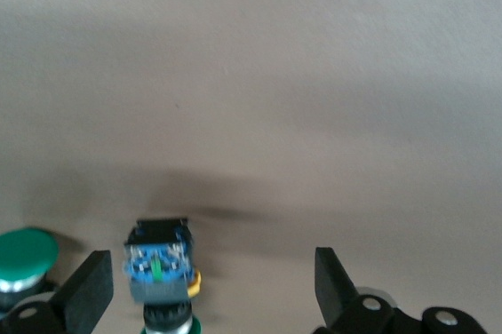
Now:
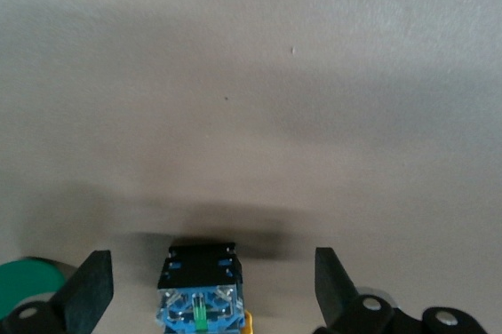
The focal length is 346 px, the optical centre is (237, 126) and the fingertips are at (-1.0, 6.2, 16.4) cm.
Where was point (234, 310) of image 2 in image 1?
[181, 264]
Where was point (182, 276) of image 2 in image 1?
[143, 238]
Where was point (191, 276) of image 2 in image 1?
[150, 238]
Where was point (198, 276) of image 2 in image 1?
[155, 238]
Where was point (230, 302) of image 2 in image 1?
[178, 258]
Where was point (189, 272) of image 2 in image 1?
[149, 236]
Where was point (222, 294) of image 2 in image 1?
[172, 251]
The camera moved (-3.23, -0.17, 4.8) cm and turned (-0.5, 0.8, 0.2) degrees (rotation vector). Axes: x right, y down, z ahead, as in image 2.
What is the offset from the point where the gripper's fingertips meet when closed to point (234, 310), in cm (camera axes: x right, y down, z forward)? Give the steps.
Same point in image 1: (181, 264)
Lens distortion: small
Without the rotation = (181, 264) rotated by (0.5, -0.8, -0.2) degrees = (177, 261)
Shift in x = 177 − 234 = -57 px
Pixels from centre = 177 − 237 = -60 px
Depth = (focal length × move right − pixels from centre × move ahead) ÷ shift = (346 × (-3.23) − (-60) × 4.8) ÷ (-57) = (-1117.58 − (-288)) ÷ (-57) = -829.58 ÷ (-57) = 14.6 cm
Right of the camera = (x − centre x) × depth ÷ focal length = (234 − 237) × 14.6 ÷ 346 = -0.1 cm
Down from the camera = (y − centre y) × depth ÷ focal length = (310 − 126) × 14.6 ÷ 346 = 7.8 cm
From the fingertips = (right, down, depth) − fingertips = (-0.1, 7.8, 14.6) − (-1.0, 6.2, 16.4) = (0.9, 1.6, -1.8) cm
Between the fingers? maybe
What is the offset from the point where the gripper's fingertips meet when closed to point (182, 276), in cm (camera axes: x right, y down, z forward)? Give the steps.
Same point in image 1: (143, 238)
Lens distortion: small
Without the rotation = (143, 238) rotated by (0.5, -0.8, -0.2) degrees = (138, 235)
Shift in x = 138 − 182 = -44 px
Pixels from centre = 138 − 237 = -99 px
Depth = (focal length × move right − pixels from centre × move ahead) ÷ shift = (346 × (-3.23) − (-99) × 4.8) ÷ (-44) = (-1117.58 − (-475.2)) ÷ (-44) = -642.38 ÷ (-44) = 14.6 cm
Right of the camera = (x − centre x) × depth ÷ focal length = (182 − 237) × 14.6 ÷ 346 = -2.3 cm
Down from the camera = (y − centre y) × depth ÷ focal length = (276 − 126) × 14.6 ÷ 346 = 6.3 cm
From the fingertips = (right, down, depth) − fingertips = (-2.3, 6.3, 14.6) − (-1.0, 6.2, 16.4) = (-1.3, 0.1, -1.8) cm
Between the fingers? yes
